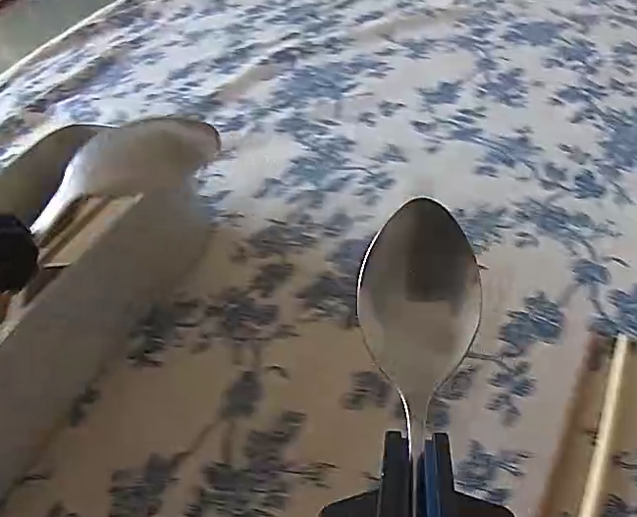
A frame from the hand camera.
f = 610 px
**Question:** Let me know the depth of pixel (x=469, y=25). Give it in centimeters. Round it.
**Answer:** 49 centimeters

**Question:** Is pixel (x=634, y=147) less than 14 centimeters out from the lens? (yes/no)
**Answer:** no

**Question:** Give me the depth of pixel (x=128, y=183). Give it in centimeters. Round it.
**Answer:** 18 centimeters

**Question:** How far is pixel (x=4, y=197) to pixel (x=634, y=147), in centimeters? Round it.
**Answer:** 37 centimeters

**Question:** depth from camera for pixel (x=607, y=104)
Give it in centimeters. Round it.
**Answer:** 36 centimeters

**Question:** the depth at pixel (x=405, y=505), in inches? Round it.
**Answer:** 4 inches

